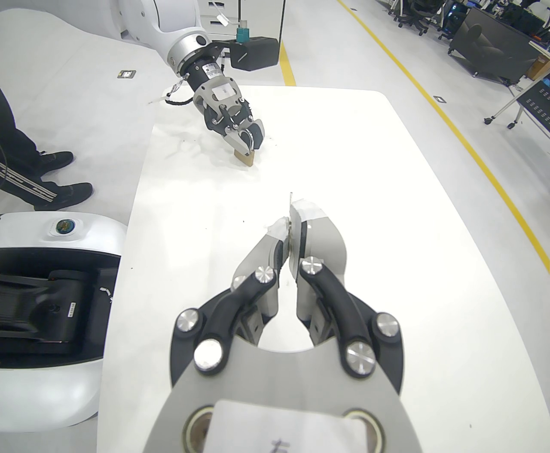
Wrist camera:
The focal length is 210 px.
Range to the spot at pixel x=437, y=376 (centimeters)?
about 24.8 cm

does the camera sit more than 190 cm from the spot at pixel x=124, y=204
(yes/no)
no

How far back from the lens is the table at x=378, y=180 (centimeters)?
about 40.8 cm

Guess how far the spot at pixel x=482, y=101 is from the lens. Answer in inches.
about 98.9 in

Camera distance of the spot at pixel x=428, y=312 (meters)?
about 0.288 m

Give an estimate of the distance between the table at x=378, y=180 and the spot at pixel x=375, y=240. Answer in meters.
about 0.137 m

